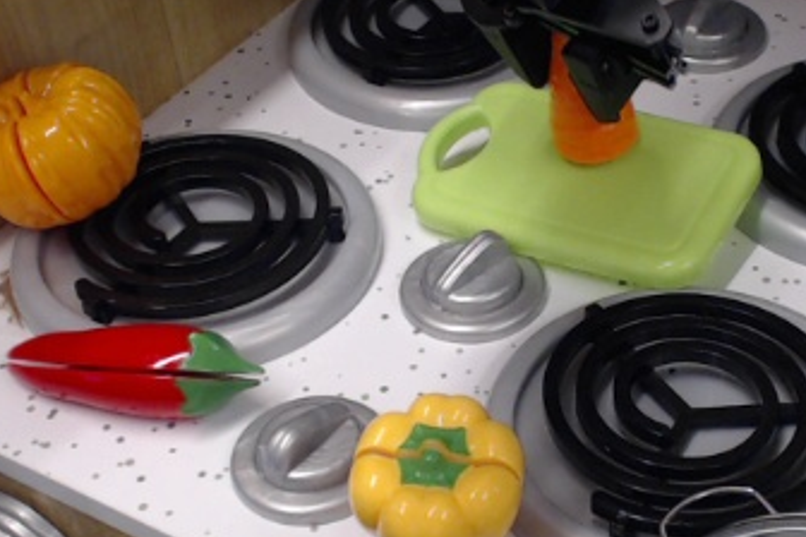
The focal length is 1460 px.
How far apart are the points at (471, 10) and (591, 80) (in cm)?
5.2
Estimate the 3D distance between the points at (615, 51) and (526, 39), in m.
0.057
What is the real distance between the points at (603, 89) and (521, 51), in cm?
5.1
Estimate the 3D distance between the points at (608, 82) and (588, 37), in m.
0.017
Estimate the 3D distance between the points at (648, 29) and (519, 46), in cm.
8.1
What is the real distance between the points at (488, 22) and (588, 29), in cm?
4.5
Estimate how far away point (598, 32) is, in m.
0.468
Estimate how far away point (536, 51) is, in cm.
52.7
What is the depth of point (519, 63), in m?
0.523
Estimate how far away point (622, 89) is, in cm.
50.8
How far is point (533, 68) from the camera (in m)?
0.532
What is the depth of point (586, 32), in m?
0.472
